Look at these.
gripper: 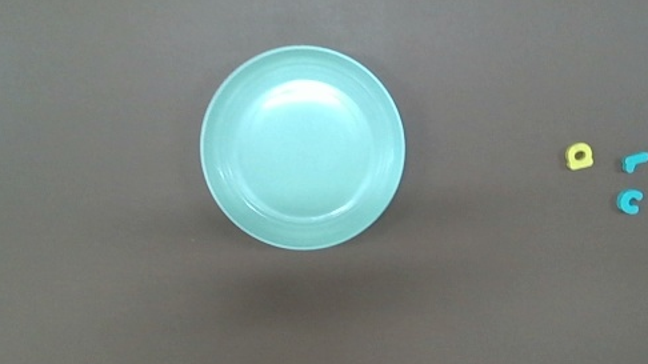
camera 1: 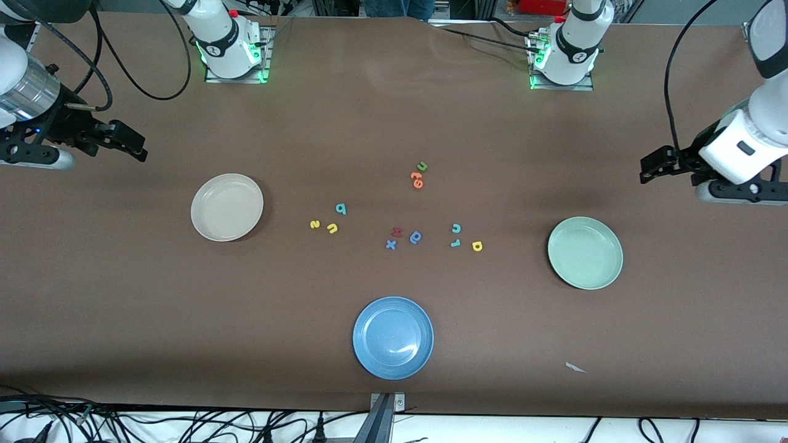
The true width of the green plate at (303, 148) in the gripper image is 199 mm.
